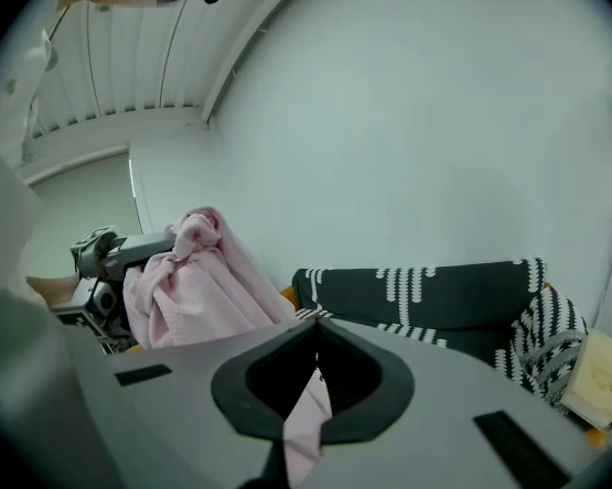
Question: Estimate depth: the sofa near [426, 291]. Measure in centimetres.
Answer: Approximately 65.5 centimetres.

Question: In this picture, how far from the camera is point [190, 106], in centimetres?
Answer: I'd estimate 149.6 centimetres.

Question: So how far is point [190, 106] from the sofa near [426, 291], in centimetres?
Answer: 297.4 centimetres

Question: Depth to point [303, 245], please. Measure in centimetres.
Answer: Its depth is about 124.3 centimetres.

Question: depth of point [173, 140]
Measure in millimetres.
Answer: About 1457 millimetres.

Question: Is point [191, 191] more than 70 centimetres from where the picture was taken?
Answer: yes

